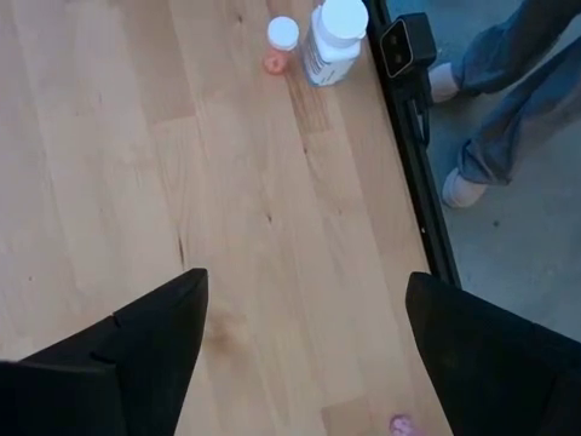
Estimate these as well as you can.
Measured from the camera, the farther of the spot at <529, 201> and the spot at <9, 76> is the spot at <529, 201>.
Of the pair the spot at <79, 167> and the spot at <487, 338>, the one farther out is the spot at <79, 167>.
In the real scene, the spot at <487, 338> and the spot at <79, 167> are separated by 37.7 centimeters, point to point.
